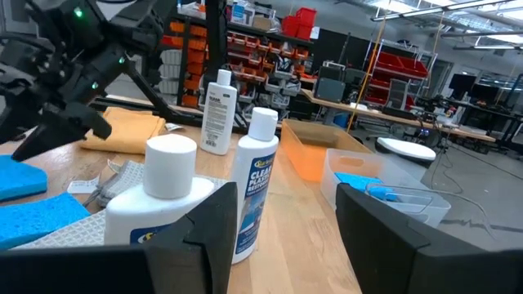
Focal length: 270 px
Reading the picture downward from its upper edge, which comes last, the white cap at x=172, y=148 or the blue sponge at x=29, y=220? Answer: the blue sponge
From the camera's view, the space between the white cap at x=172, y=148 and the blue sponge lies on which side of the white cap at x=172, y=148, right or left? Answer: left
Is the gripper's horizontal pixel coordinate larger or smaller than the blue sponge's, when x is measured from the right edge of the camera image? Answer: smaller
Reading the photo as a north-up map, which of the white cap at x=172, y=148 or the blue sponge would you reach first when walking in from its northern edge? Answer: the white cap
